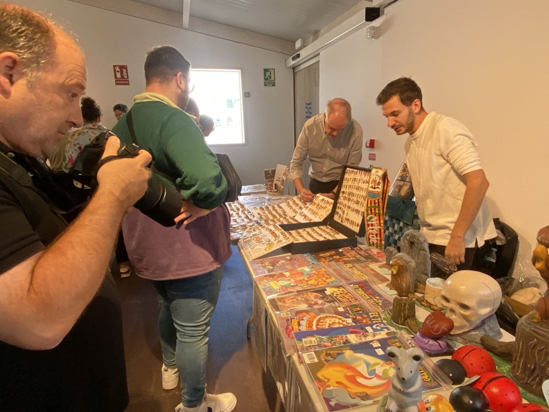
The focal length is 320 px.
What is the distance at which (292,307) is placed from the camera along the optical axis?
97 cm

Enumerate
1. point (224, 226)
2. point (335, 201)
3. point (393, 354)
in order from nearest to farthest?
1. point (393, 354)
2. point (224, 226)
3. point (335, 201)

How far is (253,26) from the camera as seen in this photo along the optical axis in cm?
463

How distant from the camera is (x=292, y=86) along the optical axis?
5.33 meters

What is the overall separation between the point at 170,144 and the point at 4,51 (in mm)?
491

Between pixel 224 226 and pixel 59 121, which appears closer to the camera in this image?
pixel 59 121

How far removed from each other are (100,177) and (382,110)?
1.33 meters

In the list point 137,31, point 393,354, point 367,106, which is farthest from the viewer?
point 137,31

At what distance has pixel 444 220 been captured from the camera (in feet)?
4.63

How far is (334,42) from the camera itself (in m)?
3.62

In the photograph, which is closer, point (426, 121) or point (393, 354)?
point (393, 354)

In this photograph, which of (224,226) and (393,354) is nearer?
(393,354)

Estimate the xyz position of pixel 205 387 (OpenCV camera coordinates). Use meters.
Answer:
(-0.30, 0.79, 1.41)

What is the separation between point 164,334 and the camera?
4.99 ft

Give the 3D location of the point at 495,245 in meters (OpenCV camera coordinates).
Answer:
(1.18, 0.21, 1.69)

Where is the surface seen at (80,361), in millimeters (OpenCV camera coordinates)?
(-406, 327, 686)

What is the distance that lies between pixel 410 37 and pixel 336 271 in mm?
2145

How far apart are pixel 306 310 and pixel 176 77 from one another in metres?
0.91

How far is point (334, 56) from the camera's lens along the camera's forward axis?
366cm

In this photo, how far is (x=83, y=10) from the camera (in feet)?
14.3

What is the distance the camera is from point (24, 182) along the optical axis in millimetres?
529

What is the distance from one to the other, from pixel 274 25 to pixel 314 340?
4.55 meters

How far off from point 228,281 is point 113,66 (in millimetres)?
3607
